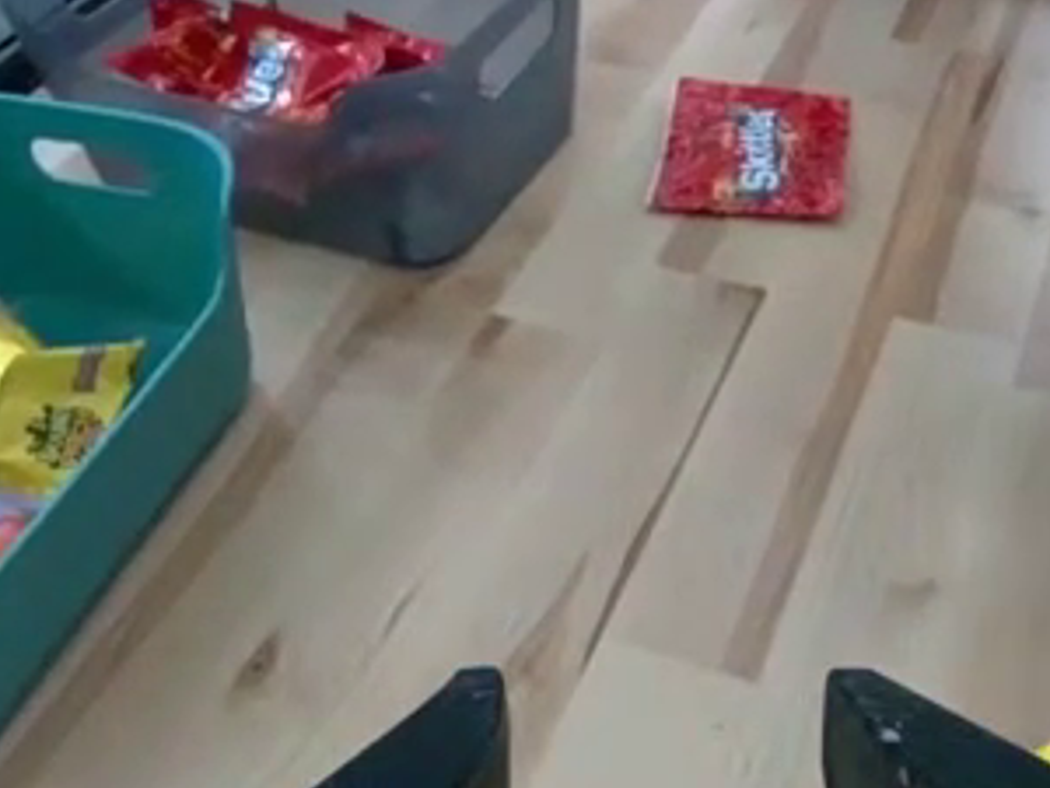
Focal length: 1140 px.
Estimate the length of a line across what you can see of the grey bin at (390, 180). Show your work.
True size ~ 20.8 cm
Edges: (26, 50), (571, 81)
Apparent size = sqrt((571 - 26)**2 + (81 - 50)**2) = 546 px
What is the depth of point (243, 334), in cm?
35.8
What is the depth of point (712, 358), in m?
0.377
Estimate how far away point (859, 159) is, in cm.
44.5
